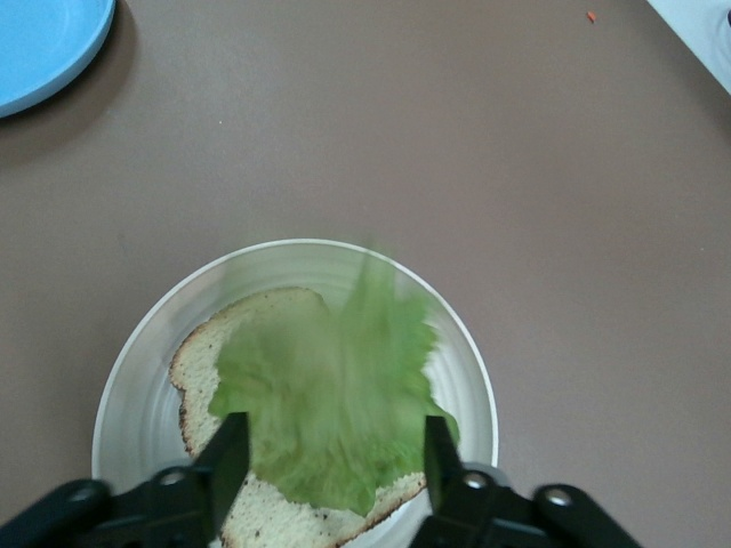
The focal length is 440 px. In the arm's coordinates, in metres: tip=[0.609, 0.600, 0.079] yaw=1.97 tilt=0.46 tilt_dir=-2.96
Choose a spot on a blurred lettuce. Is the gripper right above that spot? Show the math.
Blurred lettuce: pixel (331, 388)
Where the gripper would land: (336, 436)
Error right in the image ≈ -0.003 m
Error up in the image ≈ 0.020 m
Image right, in the arm's axes = (cos(yaw), sin(yaw)) = (cos(1.97), sin(1.97)) = (-0.389, 0.921)
Image up, in the arm's axes = (-sin(yaw), cos(yaw)) = (-0.921, -0.389)
Move = error right × image right + error up × image up = -0.003 × (-0.389, 0.921) + 0.020 × (-0.921, -0.389) = (-0.017, -0.011) m
Goal = tip + move = (0.609, 0.600) + (-0.017, -0.011) = (0.592, 0.589) m
Distance to move = √((-0.017)² + (-0.011)²) = 0.02025 m
Lined up (within 0.02 m)? 0.02025 ≥ 0.02, so no
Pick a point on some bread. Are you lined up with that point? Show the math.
Bread: pixel (197, 363)
Where the gripper would land: (336, 436)
Error right in the image ≈ -0.070 m
Error up in the image ≈ 0.036 m
Image right, in the arm's axes = (cos(yaw), sin(yaw)) = (cos(1.97), sin(1.97)) = (-0.389, 0.921)
Image up, in the arm's axes = (-sin(yaw), cos(yaw)) = (-0.921, -0.389)
Move = error right × image right + error up × image up = -0.070 × (-0.389, 0.921) + 0.036 × (-0.921, -0.389) = (-0.006, -0.078) m
Goal = tip + move = (0.609, 0.600) + (-0.006, -0.078) = (0.603, 0.522) m
Distance to move = √((-0.006)² + (-0.078)²) = 0.078 m
Lined up (within 0.02 m)? 0.078 ≥ 0.02, so no
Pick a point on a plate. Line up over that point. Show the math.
Plate: pixel (125, 388)
Where the gripper would land: (336, 436)
Error right in the image ≈ -0.103 m
Error up in the image ≈ 0.023 m
Image right, in the arm's axes = (cos(yaw), sin(yaw)) = (cos(1.97), sin(1.97)) = (-0.389, 0.921)
Image up, in the arm's axes = (-sin(yaw), cos(yaw)) = (-0.921, -0.389)
Move = error right × image right + error up × image up = -0.103 × (-0.389, 0.921) + 0.023 × (-0.921, -0.389) = (0.019, -0.104) m
Goal = tip + move = (0.609, 0.600) + (0.019, -0.104) = (0.628, 0.496) m
Distance to move = √(0.019² + (-0.104)²) = 0.106 m
Lined up before the move (within 0.02 m)? 0.106 ≥ 0.02, so no
